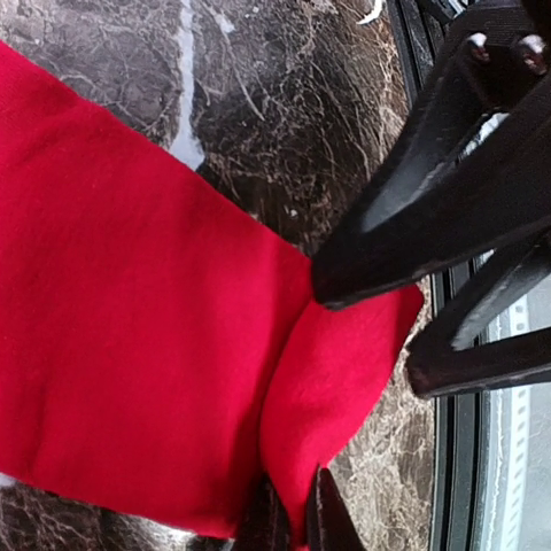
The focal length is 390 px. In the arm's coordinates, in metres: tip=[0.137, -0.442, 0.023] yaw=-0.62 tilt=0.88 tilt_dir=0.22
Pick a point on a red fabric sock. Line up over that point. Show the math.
Red fabric sock: pixel (138, 355)
Where the gripper would land: (281, 477)
Offset right in the picture ≈ -0.038 m
Offset up in the picture ≈ 0.033 m
Picture right, in the arm's axes = (cos(yaw), sin(yaw)) = (cos(-0.62), sin(-0.62)) = (0.814, -0.581)
Picture up, in the arm's axes = (-sin(yaw), cos(yaw)) = (0.581, 0.814)
Move = offset right · picture right + offset up · picture up = -0.038 · (0.814, -0.581) + 0.033 · (0.581, 0.814) = (-0.012, 0.049) m
Target = tip + move = (0.137, -0.442) + (-0.012, 0.049) = (0.125, -0.393) m
Length of the move = √((-0.012)² + 0.049²) = 0.050 m
Lined up already (within 0.02 m)? 0.050 ≥ 0.02, so no
